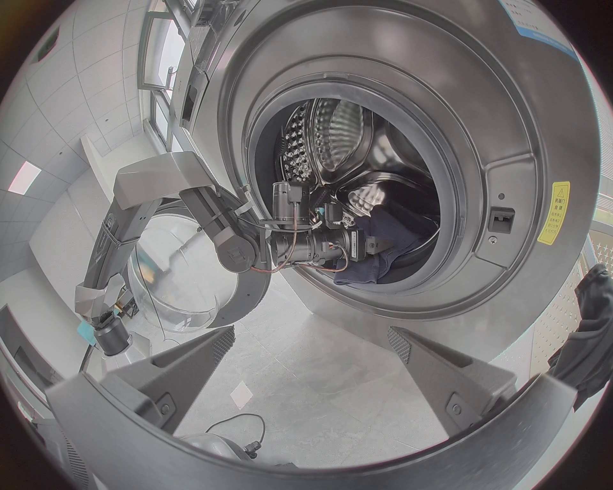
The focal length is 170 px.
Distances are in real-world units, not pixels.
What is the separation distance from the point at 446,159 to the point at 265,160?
252 millimetres

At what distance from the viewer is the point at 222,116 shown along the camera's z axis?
200 millimetres

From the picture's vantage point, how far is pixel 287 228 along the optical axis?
0.218 metres

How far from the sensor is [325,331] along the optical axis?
0.571 meters

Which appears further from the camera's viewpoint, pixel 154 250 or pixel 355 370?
pixel 355 370

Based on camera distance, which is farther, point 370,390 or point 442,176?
point 370,390

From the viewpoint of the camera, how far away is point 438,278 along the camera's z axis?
0.165 metres

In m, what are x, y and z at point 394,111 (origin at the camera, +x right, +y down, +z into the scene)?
(0.065, -0.098, 0.093)

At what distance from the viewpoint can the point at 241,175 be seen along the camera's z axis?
0.993 feet

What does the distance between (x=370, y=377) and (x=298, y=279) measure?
362mm

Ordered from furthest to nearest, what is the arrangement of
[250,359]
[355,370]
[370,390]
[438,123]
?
1. [250,359]
2. [355,370]
3. [370,390]
4. [438,123]

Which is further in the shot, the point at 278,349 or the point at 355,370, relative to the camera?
the point at 278,349

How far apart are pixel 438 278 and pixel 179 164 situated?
355 mm

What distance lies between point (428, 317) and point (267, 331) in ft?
2.127

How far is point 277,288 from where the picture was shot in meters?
0.879

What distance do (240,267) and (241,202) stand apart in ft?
0.591

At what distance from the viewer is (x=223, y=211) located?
205 millimetres

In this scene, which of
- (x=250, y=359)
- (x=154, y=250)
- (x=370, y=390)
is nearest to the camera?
(x=154, y=250)

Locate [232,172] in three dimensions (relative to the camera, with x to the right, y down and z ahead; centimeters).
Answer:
(-15.2, -14.9, 30.6)

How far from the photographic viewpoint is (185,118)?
0.253 metres

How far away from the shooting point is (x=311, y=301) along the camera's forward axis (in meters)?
0.548

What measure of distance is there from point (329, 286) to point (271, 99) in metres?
0.362

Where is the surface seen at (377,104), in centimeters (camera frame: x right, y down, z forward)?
(5.3, -10.6, 9.6)
